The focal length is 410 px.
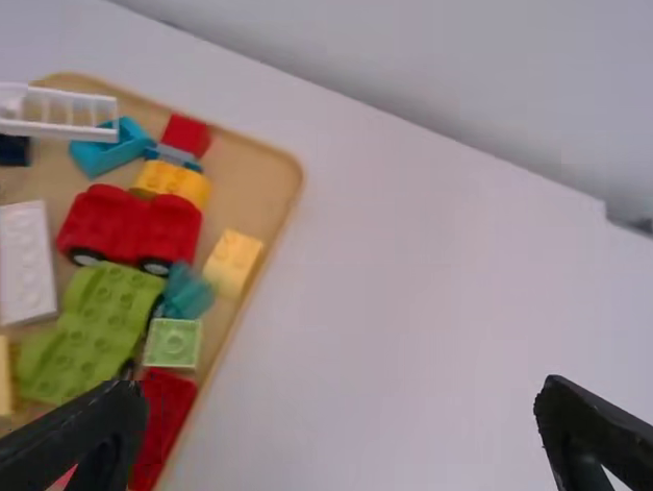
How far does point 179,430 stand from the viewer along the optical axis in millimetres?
249

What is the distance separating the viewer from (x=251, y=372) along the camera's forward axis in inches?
11.49

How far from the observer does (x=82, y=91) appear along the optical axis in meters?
0.40

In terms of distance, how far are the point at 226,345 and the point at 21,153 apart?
9.35 inches

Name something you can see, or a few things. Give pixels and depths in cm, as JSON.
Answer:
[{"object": "block tray", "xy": [268, 169], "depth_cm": 39.1}]

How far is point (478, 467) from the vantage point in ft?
0.94

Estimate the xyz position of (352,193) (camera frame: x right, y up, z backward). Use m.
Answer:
(0.025, 0.050, -0.396)

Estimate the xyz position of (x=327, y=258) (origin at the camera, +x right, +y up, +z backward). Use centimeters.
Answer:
(0.1, -1.1, -35.3)

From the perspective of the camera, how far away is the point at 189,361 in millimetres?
260

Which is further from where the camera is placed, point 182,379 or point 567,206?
point 567,206

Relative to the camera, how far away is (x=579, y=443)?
0.08 metres

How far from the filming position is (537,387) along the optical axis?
327 mm

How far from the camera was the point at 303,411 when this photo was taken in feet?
0.93

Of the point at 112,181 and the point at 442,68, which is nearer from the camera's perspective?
the point at 112,181

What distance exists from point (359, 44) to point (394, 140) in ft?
0.36

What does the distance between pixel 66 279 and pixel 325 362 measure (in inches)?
7.90

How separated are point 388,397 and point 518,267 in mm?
188

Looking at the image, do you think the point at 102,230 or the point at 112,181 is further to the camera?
the point at 112,181
